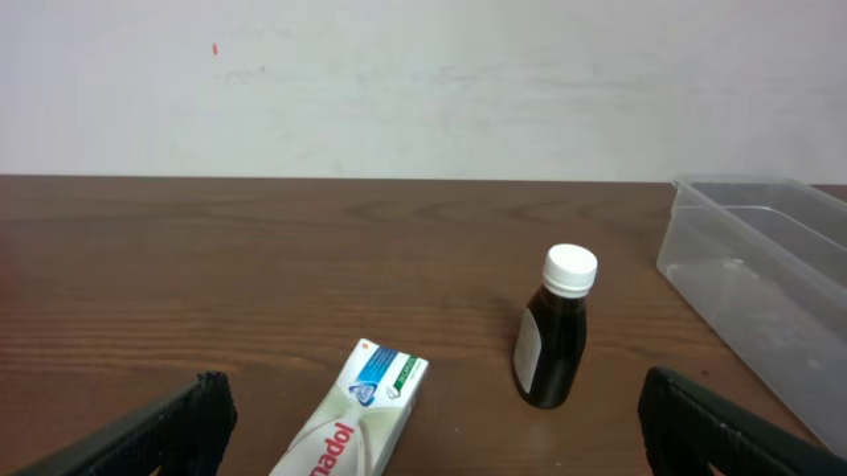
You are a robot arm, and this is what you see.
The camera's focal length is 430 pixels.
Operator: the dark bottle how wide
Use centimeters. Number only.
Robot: 4.1
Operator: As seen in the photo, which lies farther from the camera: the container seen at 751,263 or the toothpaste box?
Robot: container
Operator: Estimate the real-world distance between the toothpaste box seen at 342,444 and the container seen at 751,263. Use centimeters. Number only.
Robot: 31.9
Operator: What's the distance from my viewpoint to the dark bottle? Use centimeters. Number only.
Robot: 26.7
